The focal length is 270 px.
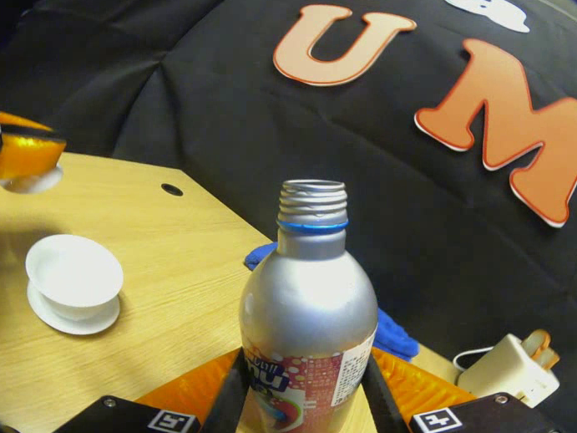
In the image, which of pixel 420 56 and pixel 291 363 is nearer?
pixel 291 363

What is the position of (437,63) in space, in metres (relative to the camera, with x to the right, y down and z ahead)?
(0.296, -0.365, 0.401)

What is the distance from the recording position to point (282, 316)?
94 millimetres

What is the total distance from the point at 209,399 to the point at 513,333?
1.924 feet

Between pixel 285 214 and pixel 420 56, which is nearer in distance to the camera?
pixel 285 214

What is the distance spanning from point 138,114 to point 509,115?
3.326 feet

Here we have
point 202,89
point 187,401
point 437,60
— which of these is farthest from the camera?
point 202,89

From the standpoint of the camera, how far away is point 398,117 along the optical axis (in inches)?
17.77

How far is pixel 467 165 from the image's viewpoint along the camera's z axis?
39.6cm

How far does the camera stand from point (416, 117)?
0.430 meters

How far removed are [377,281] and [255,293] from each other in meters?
0.446

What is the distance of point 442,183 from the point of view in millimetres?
422

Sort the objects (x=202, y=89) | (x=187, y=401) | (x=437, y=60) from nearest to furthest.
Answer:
(x=187, y=401) < (x=437, y=60) < (x=202, y=89)

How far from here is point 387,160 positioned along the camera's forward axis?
0.467 metres

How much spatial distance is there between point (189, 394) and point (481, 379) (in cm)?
50.0

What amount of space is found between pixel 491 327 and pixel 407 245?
0.276 m

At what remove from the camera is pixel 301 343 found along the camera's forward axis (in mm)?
90

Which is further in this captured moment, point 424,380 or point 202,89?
point 202,89

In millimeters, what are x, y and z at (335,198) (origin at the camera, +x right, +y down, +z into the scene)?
(18, -8, 101)

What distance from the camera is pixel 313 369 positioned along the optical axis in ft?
0.303

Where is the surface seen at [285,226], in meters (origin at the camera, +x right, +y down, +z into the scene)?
(-0.001, 0.004, 0.102)

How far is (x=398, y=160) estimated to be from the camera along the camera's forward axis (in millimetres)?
458

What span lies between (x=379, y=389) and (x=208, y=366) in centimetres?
8.6
